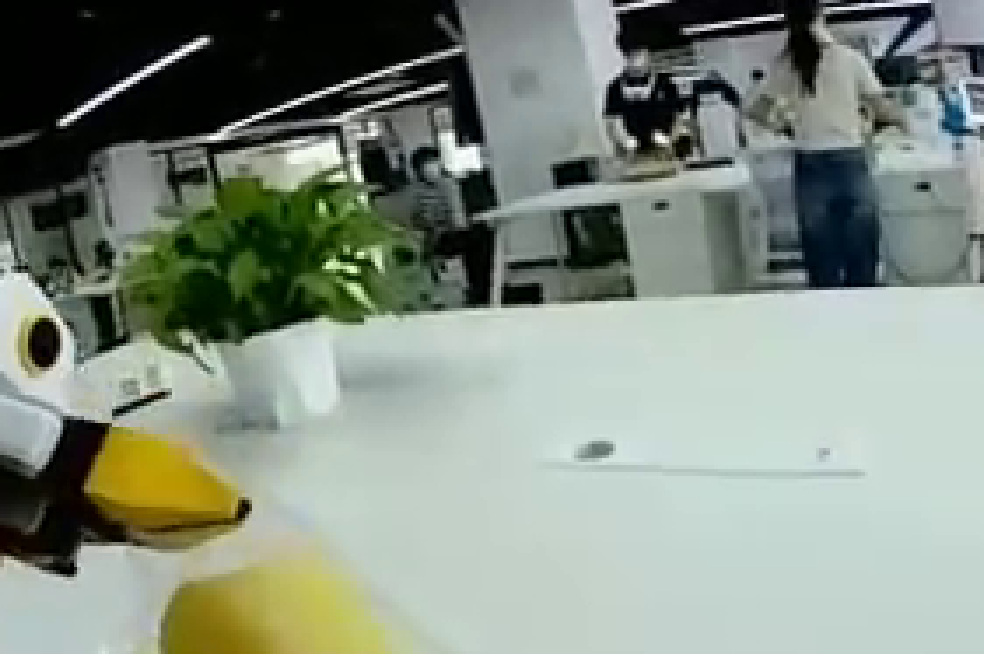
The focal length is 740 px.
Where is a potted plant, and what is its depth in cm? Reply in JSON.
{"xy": [253, 274], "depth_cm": 83.2}
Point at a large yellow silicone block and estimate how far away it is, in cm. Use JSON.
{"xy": [274, 645], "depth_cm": 18.9}
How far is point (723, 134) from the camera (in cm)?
507.4
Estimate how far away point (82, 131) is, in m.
5.410
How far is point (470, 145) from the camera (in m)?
5.916
